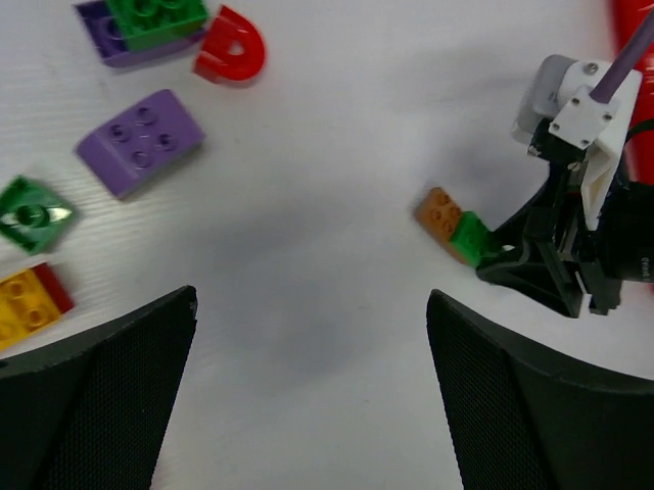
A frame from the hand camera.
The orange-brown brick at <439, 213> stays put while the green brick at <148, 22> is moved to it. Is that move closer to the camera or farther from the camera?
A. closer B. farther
B

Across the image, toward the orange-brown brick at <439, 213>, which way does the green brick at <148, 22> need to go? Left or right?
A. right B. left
A

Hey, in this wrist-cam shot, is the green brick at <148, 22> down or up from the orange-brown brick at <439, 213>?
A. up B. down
A

